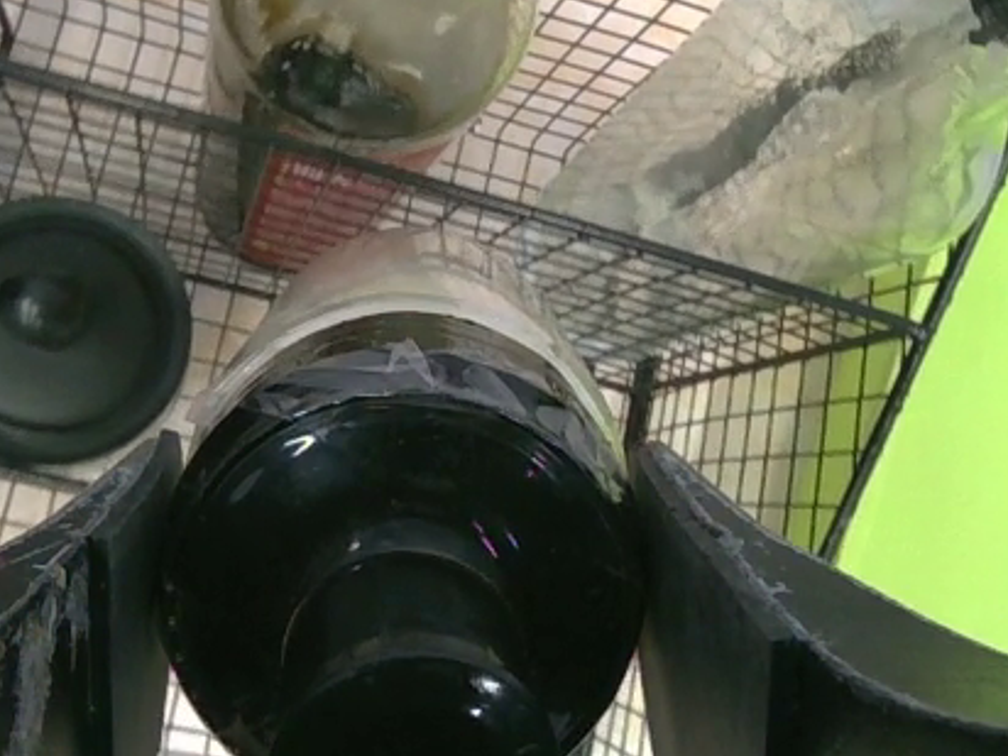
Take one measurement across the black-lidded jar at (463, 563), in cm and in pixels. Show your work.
Real size ≈ 5.6 cm
Opposite edges: (167, 563), (642, 563)
Size in pixels = 642 − 167 = 475 px
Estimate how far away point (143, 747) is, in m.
0.119
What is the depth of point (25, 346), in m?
0.231
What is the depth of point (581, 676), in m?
0.126
